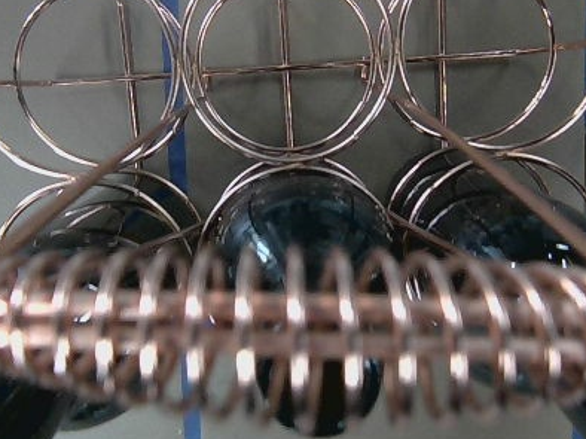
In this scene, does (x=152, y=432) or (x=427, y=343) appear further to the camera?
(x=152, y=432)

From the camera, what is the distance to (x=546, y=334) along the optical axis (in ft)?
0.260

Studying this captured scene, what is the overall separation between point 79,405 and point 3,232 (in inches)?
7.84

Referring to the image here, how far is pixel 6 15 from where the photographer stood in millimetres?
378

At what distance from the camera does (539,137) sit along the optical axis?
0.386 metres

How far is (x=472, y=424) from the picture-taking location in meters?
0.419

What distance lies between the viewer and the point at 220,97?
0.386 meters

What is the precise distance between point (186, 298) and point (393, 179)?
33.3 centimetres

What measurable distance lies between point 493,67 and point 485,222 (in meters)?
0.176

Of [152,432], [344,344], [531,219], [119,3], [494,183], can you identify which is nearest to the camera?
[344,344]

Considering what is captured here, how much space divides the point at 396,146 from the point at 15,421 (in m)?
0.273

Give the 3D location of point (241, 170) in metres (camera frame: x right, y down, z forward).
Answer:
(-0.029, -0.028, 0.391)

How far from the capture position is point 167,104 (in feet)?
1.243

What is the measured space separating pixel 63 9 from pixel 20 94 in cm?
5.2

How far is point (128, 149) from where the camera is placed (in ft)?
1.201

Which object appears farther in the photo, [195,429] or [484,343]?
[195,429]

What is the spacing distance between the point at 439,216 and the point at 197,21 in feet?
0.617

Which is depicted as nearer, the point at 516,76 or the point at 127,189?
the point at 127,189

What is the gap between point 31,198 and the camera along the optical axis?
39.0cm

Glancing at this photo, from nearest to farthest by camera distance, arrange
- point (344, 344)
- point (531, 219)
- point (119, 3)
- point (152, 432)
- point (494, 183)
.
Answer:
point (344, 344) < point (531, 219) < point (494, 183) < point (119, 3) < point (152, 432)

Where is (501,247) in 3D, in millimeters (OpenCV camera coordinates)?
(70, 9, 229)

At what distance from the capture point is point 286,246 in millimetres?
229

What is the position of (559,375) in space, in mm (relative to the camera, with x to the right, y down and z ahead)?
(32, 19, 81)
